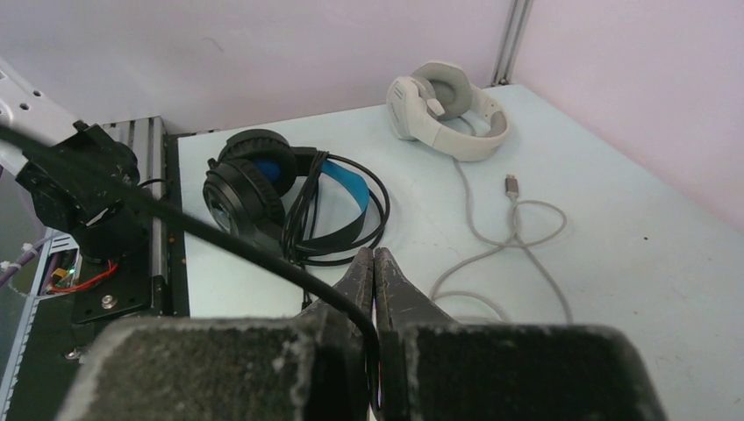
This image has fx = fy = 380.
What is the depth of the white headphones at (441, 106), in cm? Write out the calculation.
True span ≈ 20.3 cm
Opposite edges: (390, 88), (507, 131)
Span in pixels = √((507 - 390)² + (131 - 88)²) = 125 px
Depth = focal length · true span / span in pixels = 380 · 20.3 / 125 = 61.7 cm
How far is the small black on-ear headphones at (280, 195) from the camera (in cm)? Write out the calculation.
True span ≈ 20.9 cm
Opposite edges: (208, 169), (382, 233)
Span in pixels = √((382 - 208)² + (233 - 169)²) = 185 px
Depth = focal length · true span / span in pixels = 380 · 20.9 / 185 = 42.9 cm
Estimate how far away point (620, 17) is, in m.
0.606
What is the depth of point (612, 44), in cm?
62.7
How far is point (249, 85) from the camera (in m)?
0.687
